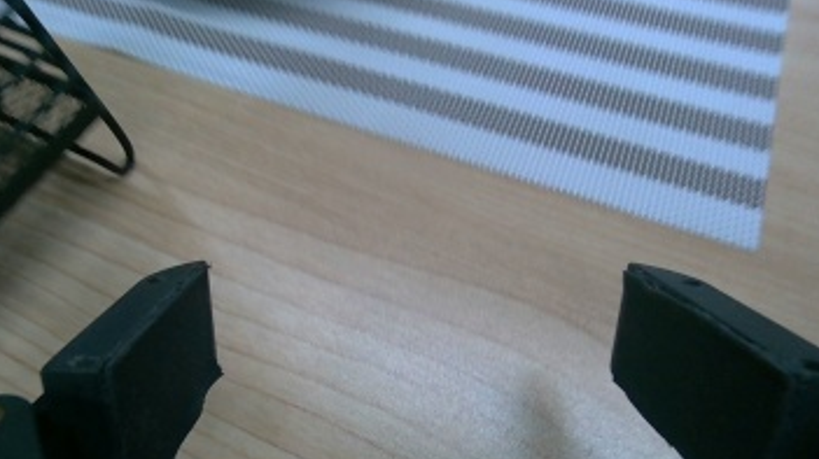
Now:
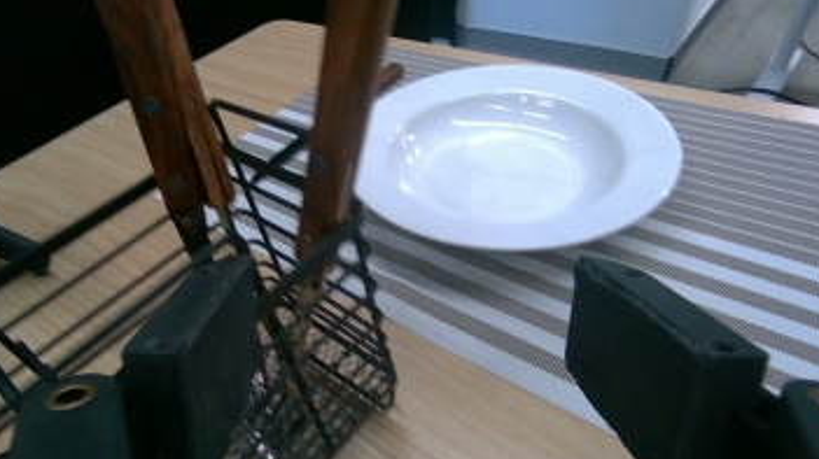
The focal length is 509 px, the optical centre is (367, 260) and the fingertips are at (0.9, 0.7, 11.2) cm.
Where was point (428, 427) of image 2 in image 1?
[189, 188]
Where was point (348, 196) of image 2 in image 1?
out of view
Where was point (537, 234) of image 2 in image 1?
out of view
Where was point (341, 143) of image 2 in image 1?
out of view
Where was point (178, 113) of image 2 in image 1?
out of view
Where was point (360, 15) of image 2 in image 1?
out of view
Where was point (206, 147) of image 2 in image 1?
out of view
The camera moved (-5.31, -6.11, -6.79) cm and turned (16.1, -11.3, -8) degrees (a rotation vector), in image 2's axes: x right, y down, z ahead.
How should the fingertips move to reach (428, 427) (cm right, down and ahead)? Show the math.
In image 1: (189, 188)
Lens distortion: small
Corrected for the turn = (189, 188) rotated by (-16.1, 11.3, 8) degrees = (298, 316)
Disparity in x = 298 - 428 = -130 px
Pixels from centre = 298 - 367 = -69 px
Depth = (focal length × move right - pixels from centre × move ahead) / disparity = (509 × (-5.31) - (-69) × (-6.79)) / (-130) = (-2702.79 - 468.51) / (-130) = -3171.3 / (-130) = 24.4 cm
Right of the camera = (x - centre x) × depth / focal length = (428 - 367) × 24.4 / 509 = 2.9 cm
Down from the camera = (y - centre y) × depth / focal length = (427 - 260) × 24.4 / 509 = 8.0 cm
Offset = (right, down, depth) - fingertips = (2.9, 8.0, 24.4) - (0.9, 0.7, 11.2) = (2.0, 7.3, 13.2) cm
If I closed now, would that point be between the fingertips? no
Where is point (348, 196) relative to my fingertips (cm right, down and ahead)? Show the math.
In image 1: out of view, so can't triangulate
Depth by eye ≈ 14.5 cm
Right of the camera = (x - centre x) × depth / focal length = (348 - 367) × 14.5 / 509 = -0.5 cm
Down from the camera = (y - centre y) × depth / focal length = (196 - 260) × 14.5 / 509 = -1.8 cm
Offset = (right, down, depth) - fingertips = (-0.5, -1.8, 14.5) - (0.9, 0.7, 11.2) = (-1.4, -2.5, 3.3) cm
If I closed now, would that point be between the fingertips? no
